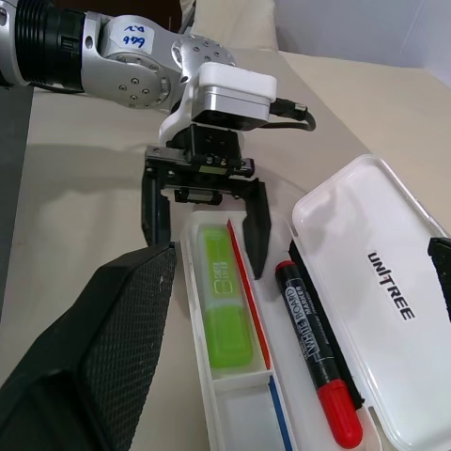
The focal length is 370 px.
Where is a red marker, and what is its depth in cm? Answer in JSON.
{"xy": [333, 394], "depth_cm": 21.6}
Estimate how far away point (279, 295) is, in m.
0.276
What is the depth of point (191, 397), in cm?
21.4
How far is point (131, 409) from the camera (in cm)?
7.0
